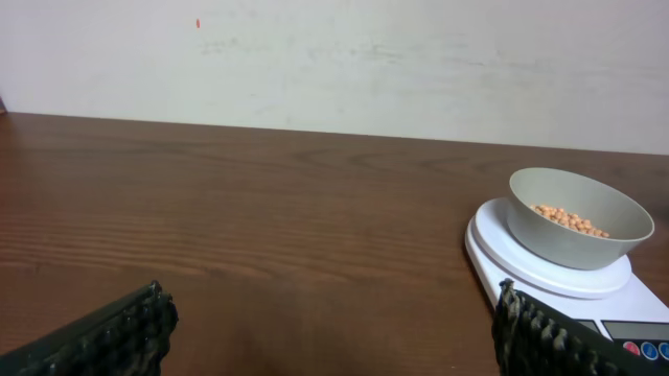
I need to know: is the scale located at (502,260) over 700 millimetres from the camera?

Nope.

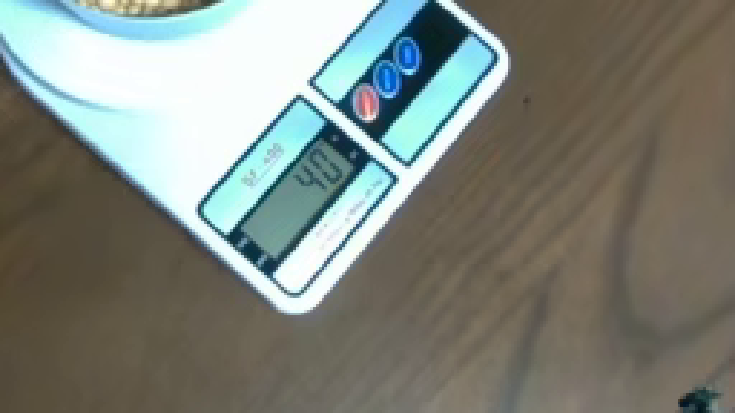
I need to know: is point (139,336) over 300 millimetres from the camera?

Yep.

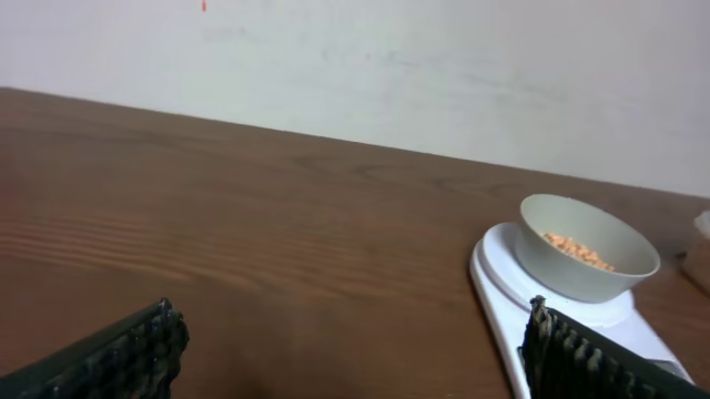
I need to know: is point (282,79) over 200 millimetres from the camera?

Yep.

